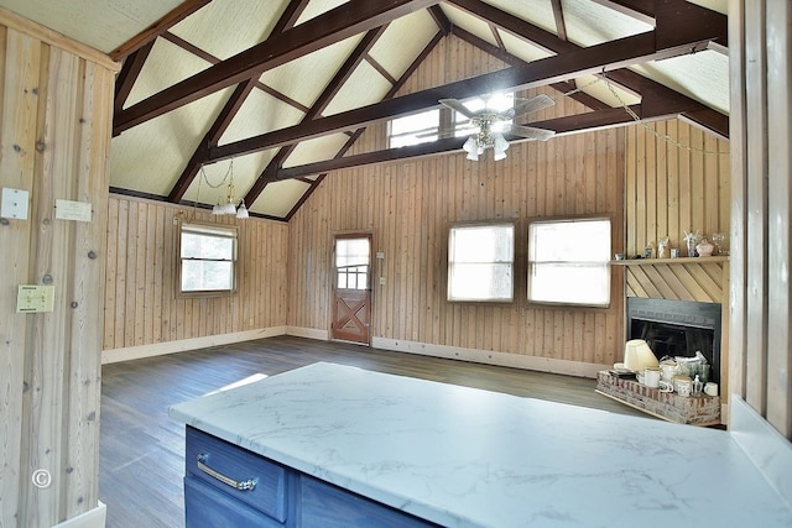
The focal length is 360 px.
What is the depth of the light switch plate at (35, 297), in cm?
170.5
